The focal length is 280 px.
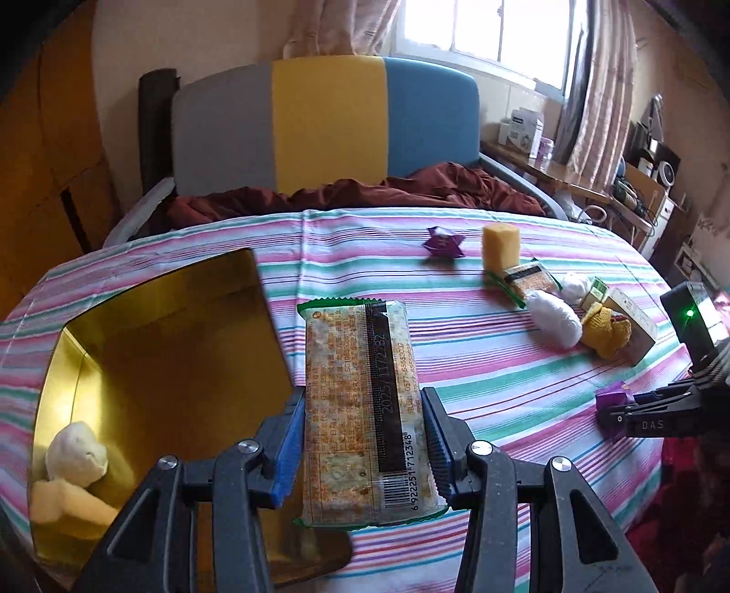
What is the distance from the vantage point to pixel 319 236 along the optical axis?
0.39m

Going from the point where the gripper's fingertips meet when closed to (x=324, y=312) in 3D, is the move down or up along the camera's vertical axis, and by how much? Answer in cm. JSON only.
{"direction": "up", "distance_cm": 3.8}

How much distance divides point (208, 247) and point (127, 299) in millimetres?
161

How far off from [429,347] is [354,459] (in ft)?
0.56

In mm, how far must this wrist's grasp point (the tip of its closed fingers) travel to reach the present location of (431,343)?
138

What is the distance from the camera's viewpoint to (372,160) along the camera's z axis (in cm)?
83.7

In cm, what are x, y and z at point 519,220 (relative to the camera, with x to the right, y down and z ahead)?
(31.6, -20.0, 47.5)

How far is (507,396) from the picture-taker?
21.6 cm

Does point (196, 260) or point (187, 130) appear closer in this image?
point (196, 260)

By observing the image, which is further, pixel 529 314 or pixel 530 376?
pixel 529 314

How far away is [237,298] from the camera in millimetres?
285

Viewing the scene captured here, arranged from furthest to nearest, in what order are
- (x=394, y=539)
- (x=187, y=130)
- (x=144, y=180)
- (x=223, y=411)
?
(x=144, y=180)
(x=187, y=130)
(x=223, y=411)
(x=394, y=539)

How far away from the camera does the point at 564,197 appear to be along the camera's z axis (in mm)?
895

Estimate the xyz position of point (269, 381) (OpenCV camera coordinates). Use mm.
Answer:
(-78, 52, 221)

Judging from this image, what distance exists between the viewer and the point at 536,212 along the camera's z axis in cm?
61.8

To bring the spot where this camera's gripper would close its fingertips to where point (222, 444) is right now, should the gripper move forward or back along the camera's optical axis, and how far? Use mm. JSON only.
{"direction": "forward", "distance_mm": 49}

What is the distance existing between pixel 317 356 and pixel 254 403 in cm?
12.1

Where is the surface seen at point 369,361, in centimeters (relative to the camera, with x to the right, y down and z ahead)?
(0.3, 1.8, 11.8)

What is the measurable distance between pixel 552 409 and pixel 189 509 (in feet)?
0.89

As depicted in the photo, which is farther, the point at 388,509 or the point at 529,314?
the point at 529,314

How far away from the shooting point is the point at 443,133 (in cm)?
81.1

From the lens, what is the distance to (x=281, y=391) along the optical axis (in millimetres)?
215

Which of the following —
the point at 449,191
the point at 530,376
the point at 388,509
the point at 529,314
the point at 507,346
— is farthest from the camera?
the point at 449,191

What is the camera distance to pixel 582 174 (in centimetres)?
109.8

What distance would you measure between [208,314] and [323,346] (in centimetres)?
20.9

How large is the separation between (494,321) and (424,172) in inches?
18.79

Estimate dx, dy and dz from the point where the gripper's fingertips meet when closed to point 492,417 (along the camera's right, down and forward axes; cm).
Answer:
(10.7, 4.6, 7.1)
